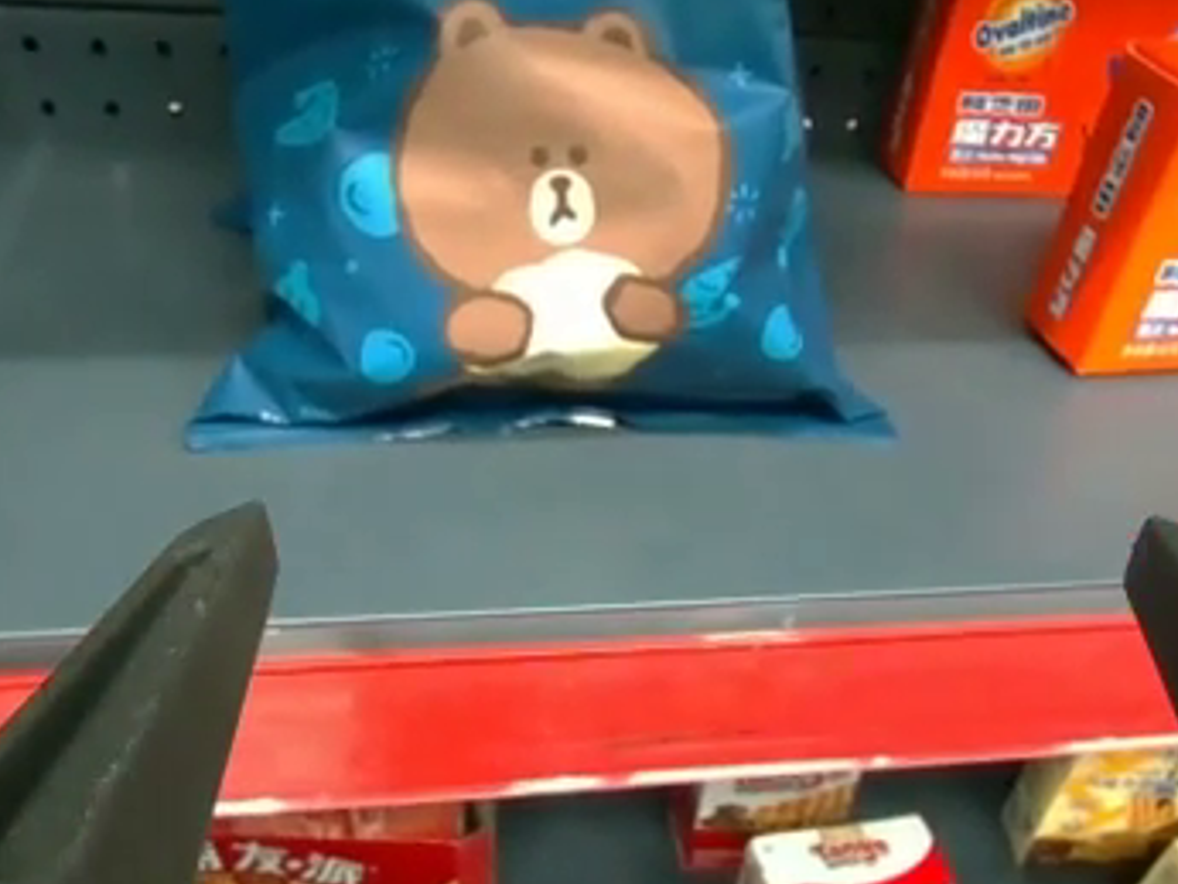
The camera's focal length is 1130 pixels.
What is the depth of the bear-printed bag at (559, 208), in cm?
32.5
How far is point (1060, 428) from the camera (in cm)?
38.5
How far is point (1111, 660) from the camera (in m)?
0.332
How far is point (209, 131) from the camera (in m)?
0.471
